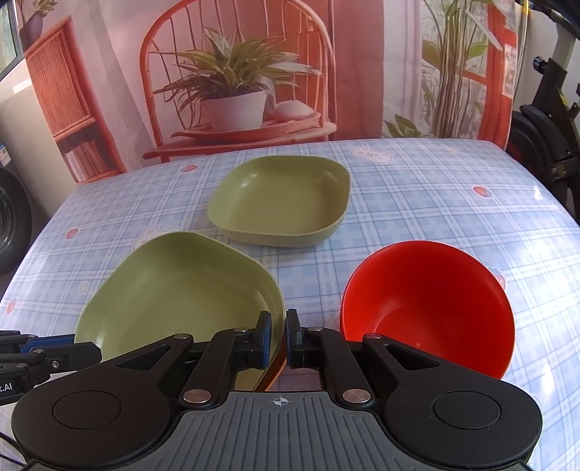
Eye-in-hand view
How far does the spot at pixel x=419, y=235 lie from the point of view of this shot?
I'd say 26.1 centimetres.
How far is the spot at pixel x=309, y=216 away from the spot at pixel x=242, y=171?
They're about 11.1 centimetres apart.
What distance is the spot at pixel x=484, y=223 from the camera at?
It's 25.9 centimetres away.
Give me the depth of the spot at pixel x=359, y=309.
About 17.1 centimetres.
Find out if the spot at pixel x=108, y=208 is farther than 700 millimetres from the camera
no
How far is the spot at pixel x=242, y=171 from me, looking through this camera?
33.8 centimetres or so.
